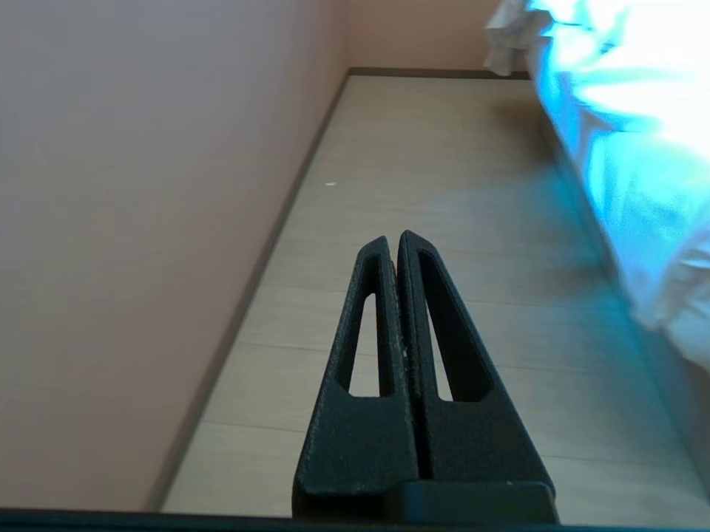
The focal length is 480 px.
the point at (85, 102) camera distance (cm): 57
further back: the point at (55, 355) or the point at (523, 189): point at (523, 189)
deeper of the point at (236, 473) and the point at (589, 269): point at (589, 269)
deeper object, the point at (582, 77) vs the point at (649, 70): point at (582, 77)
